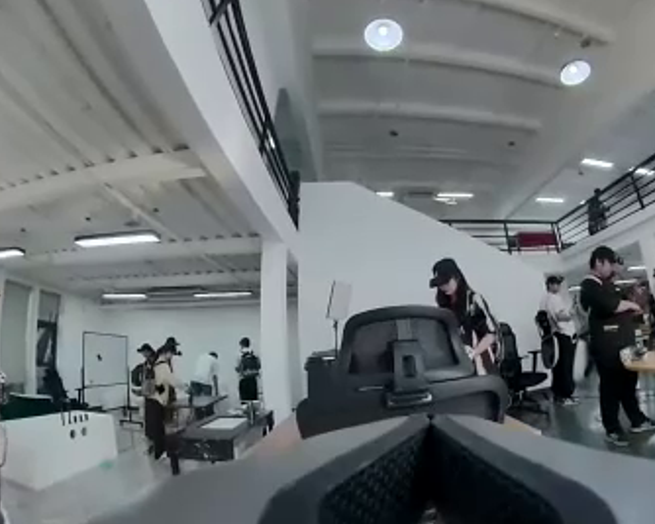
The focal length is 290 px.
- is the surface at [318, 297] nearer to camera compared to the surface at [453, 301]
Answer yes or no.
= No.
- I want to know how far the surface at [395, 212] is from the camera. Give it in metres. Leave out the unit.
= 4.23
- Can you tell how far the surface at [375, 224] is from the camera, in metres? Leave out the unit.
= 4.21
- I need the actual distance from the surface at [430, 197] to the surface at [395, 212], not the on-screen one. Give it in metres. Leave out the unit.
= 5.26
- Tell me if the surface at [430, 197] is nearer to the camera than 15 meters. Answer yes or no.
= Yes.
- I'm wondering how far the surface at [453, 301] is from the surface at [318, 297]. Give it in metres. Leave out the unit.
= 2.37
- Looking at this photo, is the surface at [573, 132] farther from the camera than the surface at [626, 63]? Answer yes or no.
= Yes.
